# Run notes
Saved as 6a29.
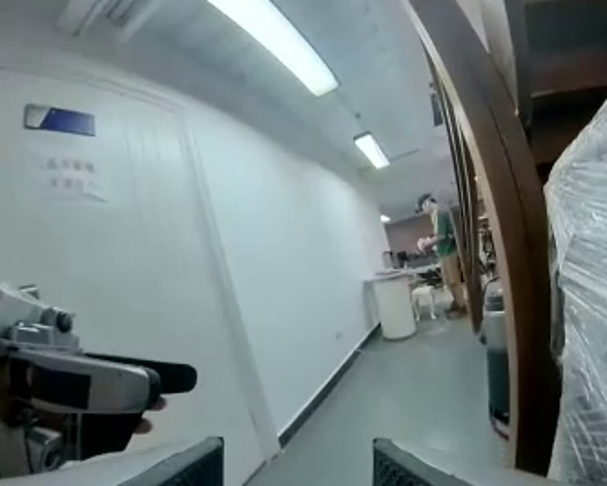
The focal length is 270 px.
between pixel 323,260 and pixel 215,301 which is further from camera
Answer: Pixel 323,260.
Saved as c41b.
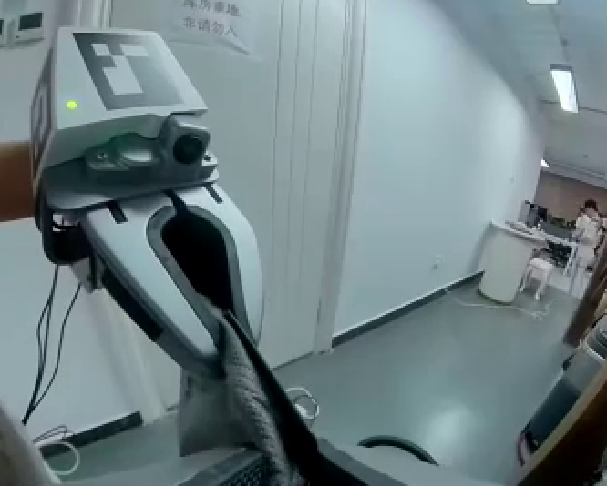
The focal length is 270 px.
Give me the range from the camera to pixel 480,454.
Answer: 0.93 meters.
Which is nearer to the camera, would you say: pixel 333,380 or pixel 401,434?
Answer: Pixel 401,434.
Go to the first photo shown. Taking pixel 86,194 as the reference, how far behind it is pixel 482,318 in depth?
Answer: 1.52 meters.
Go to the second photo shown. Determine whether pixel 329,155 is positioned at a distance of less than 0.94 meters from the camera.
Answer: No.
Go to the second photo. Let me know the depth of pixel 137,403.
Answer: 0.91 meters.
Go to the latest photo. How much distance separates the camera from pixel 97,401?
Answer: 0.80 meters.
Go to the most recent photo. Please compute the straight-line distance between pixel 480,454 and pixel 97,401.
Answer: 1.74 meters.
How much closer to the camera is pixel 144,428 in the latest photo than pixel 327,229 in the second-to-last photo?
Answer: 1.87 meters.
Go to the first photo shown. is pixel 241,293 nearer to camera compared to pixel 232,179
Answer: Yes.
